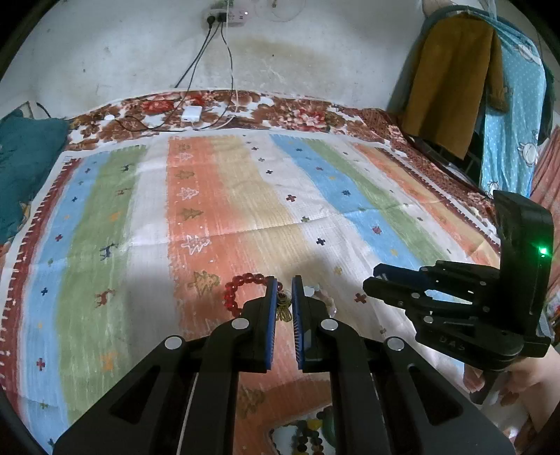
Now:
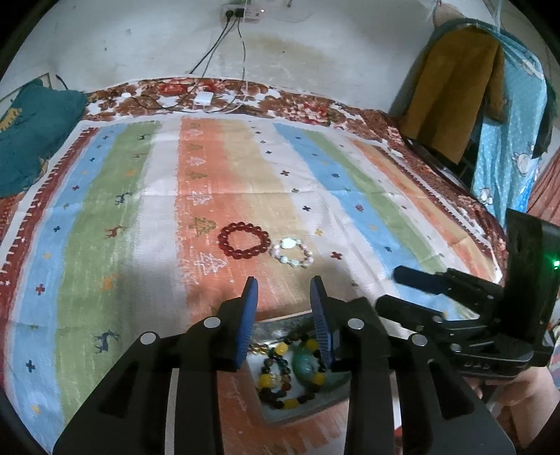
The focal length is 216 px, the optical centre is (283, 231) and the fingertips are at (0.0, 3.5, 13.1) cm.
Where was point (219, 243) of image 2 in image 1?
[226, 303]
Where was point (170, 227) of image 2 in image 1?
[166, 287]
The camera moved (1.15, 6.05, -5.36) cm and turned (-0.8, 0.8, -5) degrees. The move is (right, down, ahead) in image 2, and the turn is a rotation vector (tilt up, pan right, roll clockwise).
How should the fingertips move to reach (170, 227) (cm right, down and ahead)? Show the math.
Match in image 1: (166, 287)
Lens distortion: too large to triangulate
Estimated depth ≈ 28.5 cm
Right of the camera ≈ -16.6 cm
Down from the camera ≈ -0.6 cm
Offset = (right, down, depth) − fingertips = (-16.6, -0.6, 28.5) − (0.0, 3.5, 13.1) = (-16.6, -4.1, 15.4) cm
Between the fingers? no
